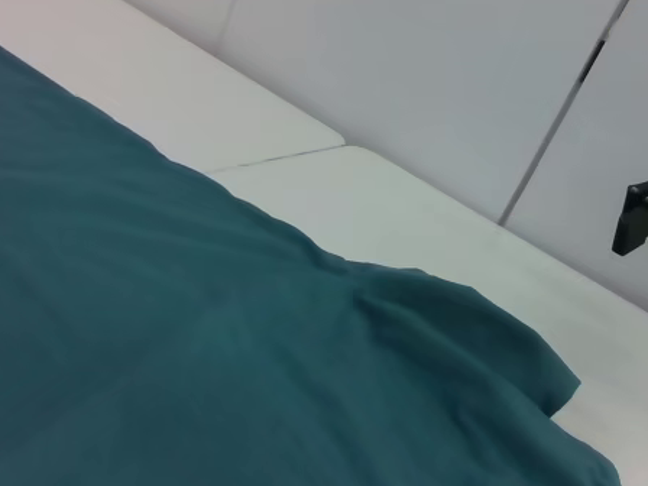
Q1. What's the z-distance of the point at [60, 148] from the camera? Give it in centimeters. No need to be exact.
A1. Somewhere near 62 cm.

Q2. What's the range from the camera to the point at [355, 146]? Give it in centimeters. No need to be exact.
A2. It's about 91 cm away.

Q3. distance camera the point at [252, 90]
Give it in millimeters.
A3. Looks like 943 mm.

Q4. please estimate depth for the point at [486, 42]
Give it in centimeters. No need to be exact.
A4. 84 cm.

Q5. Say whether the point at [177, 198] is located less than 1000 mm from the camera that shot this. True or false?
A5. True

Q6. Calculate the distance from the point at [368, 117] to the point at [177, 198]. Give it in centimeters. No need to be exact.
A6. Just about 35 cm.

